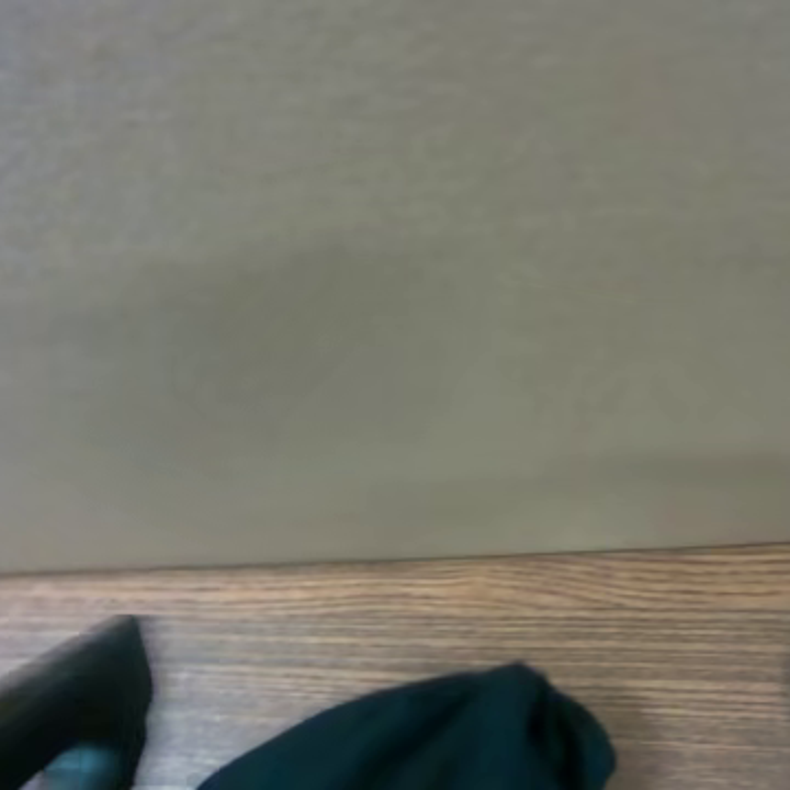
**Question:** What does the arm have to do, in the gripper's frame, to bring its fingertips to the black garment near <479, 731>, in cm?
**Answer:** 0.5 centimeters to the left, 11.2 centimeters down, 8.2 centimeters forward

